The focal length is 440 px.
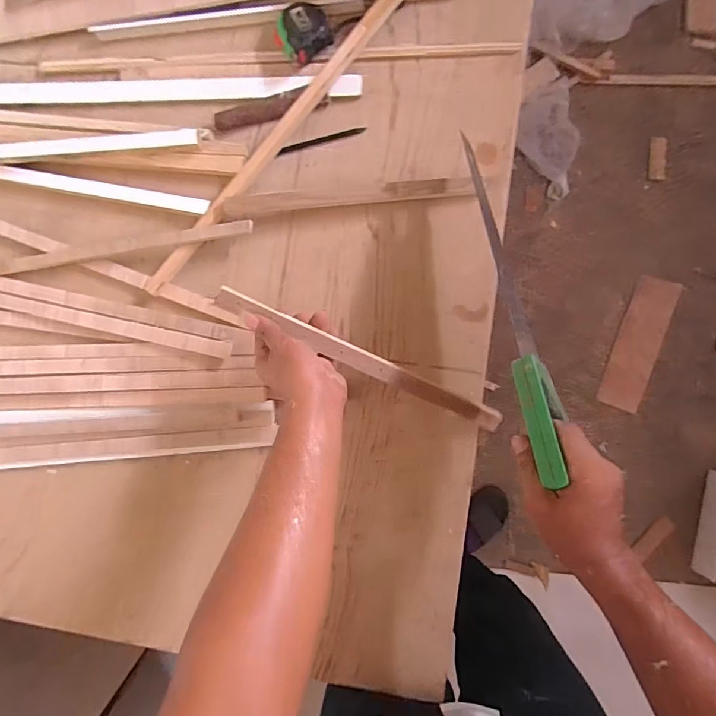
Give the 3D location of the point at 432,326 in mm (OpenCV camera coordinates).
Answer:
(100, -42, 592)

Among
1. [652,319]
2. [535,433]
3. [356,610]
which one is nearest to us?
[535,433]

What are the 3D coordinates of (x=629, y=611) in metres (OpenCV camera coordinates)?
(0.218, 0.204, 0.355)

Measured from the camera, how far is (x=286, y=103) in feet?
2.00

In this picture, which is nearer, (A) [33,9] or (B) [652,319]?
(A) [33,9]

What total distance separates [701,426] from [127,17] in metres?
1.69

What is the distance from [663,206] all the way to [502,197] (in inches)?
41.54

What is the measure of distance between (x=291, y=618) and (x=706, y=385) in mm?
1465

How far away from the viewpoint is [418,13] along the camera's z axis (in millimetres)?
616

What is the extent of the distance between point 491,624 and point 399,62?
34.55 inches

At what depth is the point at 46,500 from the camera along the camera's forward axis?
2.074ft

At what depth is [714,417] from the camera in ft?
4.32

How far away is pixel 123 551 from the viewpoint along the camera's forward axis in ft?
2.04

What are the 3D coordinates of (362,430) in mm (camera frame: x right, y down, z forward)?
(6, 98, 596)

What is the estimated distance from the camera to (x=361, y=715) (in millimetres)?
565

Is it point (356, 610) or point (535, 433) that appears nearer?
point (535, 433)

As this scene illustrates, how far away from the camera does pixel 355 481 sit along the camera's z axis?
596 mm

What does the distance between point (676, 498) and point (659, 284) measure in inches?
24.35

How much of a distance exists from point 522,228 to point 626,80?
49.9 cm

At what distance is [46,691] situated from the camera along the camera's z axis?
3.452 feet

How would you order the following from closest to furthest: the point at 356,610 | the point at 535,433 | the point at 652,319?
the point at 535,433 < the point at 356,610 < the point at 652,319

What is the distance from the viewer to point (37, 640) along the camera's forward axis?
1066 mm

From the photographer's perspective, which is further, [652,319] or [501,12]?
[652,319]
